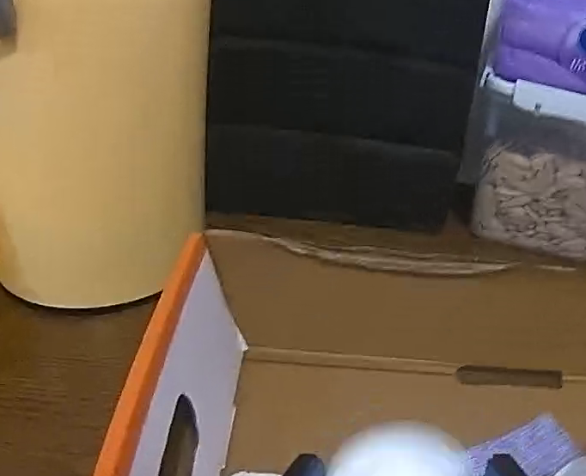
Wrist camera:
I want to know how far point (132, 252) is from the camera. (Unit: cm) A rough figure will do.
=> 35cm.
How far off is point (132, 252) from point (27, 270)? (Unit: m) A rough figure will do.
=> 0.06m.
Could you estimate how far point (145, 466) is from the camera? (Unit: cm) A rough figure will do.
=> 19cm.
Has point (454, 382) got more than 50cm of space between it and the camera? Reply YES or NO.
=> NO.
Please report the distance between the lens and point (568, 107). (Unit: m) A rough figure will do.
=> 0.39m.
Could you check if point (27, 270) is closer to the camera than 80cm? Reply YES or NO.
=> YES.
